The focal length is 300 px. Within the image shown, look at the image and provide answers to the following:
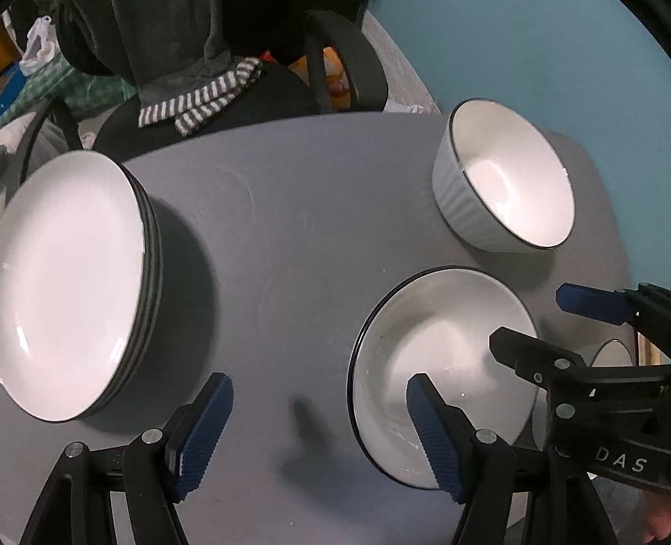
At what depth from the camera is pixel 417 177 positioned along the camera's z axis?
0.21 metres

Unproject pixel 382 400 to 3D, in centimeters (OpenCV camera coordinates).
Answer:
(2.7, 7.2, 15.5)

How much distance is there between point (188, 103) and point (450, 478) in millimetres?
601

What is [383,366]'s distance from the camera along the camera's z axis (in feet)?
0.52

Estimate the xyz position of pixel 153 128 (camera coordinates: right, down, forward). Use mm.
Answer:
(-333, -282, 431)

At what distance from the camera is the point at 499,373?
145 millimetres

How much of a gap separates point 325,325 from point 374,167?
119 millimetres

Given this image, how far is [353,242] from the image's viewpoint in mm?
192

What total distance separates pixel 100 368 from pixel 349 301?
0.546 ft

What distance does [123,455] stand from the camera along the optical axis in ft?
0.17

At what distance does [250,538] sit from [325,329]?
0.531 ft

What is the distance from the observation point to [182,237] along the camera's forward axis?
17.8cm

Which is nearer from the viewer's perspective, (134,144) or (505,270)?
(505,270)

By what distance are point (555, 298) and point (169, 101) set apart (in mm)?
647

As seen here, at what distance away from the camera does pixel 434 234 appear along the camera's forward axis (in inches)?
7.96

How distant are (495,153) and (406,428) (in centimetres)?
20.9

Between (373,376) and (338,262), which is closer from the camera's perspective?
(373,376)

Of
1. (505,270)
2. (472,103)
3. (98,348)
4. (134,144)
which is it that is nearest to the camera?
(98,348)

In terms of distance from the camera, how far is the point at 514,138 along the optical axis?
17.8 centimetres

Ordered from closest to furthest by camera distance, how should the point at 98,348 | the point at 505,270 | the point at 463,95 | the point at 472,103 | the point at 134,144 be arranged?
the point at 98,348
the point at 472,103
the point at 505,270
the point at 134,144
the point at 463,95

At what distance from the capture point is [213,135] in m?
0.20

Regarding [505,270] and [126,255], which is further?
[505,270]

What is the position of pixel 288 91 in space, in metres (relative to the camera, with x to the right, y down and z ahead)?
(-0.081, -0.341, 0.474)
